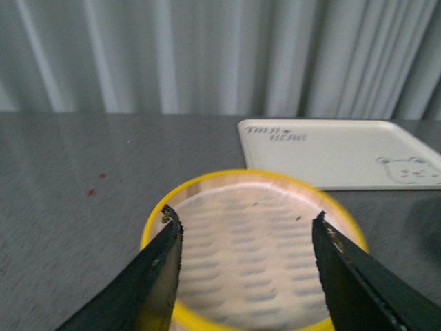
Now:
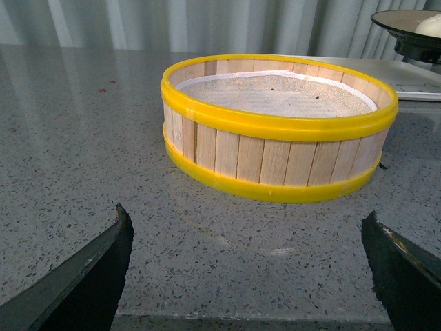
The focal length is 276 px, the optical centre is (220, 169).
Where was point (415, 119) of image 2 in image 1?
[396, 224]
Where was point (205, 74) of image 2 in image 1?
[189, 195]
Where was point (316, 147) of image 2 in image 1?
out of view
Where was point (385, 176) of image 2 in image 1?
out of view
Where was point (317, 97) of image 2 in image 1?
[297, 218]
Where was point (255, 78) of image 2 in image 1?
[238, 190]
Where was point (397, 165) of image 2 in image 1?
hidden
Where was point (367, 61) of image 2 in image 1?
[355, 121]
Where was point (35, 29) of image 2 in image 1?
[29, 97]
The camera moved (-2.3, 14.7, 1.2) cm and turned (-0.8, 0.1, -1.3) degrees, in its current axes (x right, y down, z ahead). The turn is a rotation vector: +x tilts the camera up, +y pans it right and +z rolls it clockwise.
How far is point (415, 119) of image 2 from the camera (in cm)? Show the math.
Same point in image 1: (396, 224)
Lens distortion: small
Without the rotation = (396, 224) rotated by (0.8, -0.1, 1.3) degrees = (394, 224)
Parallax in y = 224 − 119 = 105 px
Pixels from centre = 224 − 169 = 55 px
Depth = (focal length × move down − pixels from centre × move ahead) / parallax = (276 × 14.7 − 55 × 1.2) / 105 = (4057.2 − 66) / 105 = 3991.2 / 105 = 38.0 cm
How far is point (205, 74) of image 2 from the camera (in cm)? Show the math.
Same point in image 1: (189, 195)
Lens distortion: small
Without the rotation = (189, 195) rotated by (0.8, -0.1, 1.3) degrees = (188, 190)
Parallax in y = 190 − 74 = 116 px
Pixels from centre = 190 − 169 = 21 px
Depth = (focal length × move down − pixels from centre × move ahead) / parallax = (276 × 14.7 − 21 × 1.2) / 116 = (4057.2 − 25.2) / 116 = 4032 / 116 = 34.8 cm
